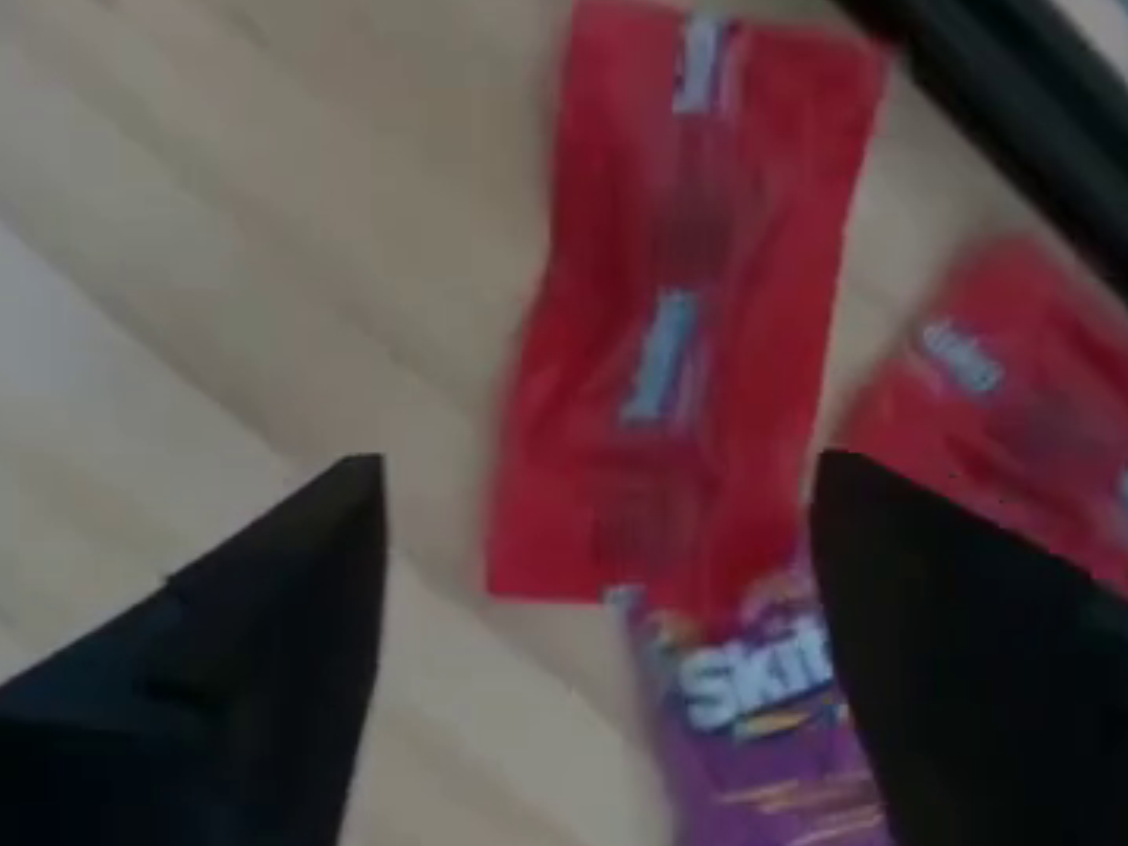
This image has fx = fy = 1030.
### Is the red candy packet near <717, 108> too wide for the fingers, given they open to 10 cm?
No

### Which vertical direction in the image is the red candy packet near <717, 108> from the purple packet near <755, 734>? Answer up or down.
up

### If we moved the purple packet near <755, 734> instead of the camera, which way sideways would it need to go to be horizontally centred in the photo?
left

